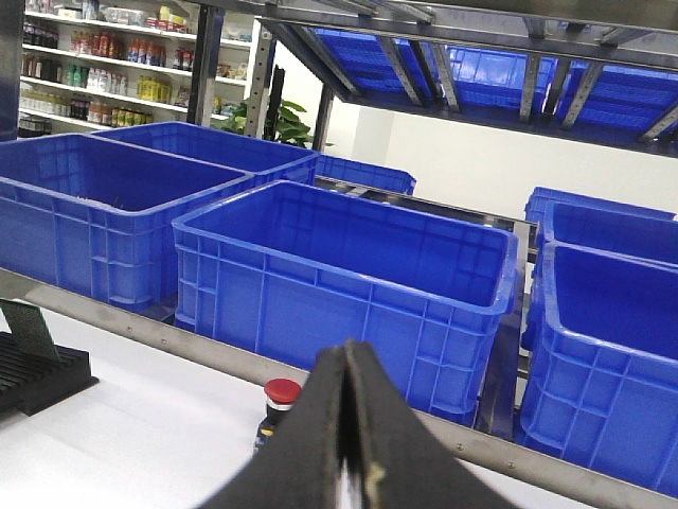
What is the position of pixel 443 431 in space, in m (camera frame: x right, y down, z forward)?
(0.124, 0.216, 0.603)

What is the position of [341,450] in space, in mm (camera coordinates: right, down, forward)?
(1, 34, 87)

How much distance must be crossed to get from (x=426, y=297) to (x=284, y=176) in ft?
1.845

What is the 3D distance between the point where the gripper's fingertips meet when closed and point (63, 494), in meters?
0.435

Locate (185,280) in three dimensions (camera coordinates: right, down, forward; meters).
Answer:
(-0.197, 0.050, 0.689)

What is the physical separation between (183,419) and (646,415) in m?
0.480

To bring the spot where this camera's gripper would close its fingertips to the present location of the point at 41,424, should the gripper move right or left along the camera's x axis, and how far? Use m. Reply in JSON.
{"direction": "left", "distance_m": 0.293}

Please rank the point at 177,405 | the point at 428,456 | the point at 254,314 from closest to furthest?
the point at 428,456 → the point at 177,405 → the point at 254,314

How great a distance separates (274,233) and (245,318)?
0.288 meters

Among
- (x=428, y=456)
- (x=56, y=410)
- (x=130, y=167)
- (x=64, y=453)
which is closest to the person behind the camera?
(x=428, y=456)

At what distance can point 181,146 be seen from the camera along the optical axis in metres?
1.354

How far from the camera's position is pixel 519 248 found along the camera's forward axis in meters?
1.221

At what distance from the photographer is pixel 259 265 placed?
0.639 m

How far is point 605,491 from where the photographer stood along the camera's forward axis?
0.554 metres

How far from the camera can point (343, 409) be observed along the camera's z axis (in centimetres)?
9.1

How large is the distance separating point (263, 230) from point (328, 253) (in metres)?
0.126

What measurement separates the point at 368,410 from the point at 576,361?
0.518m

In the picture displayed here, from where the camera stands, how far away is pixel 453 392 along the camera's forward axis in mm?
598

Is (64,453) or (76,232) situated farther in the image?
(76,232)

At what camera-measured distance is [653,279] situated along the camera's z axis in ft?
2.530

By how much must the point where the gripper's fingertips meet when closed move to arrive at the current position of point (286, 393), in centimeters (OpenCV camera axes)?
(-5.1, 11.7, 39.8)

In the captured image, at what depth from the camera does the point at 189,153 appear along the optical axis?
135.0 cm

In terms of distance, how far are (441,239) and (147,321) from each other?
1.540 feet

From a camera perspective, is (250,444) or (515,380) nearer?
(250,444)

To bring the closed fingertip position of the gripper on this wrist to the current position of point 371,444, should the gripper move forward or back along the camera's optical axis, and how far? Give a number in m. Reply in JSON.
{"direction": "back", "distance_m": 0.041}

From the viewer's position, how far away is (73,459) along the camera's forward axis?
48.2 centimetres
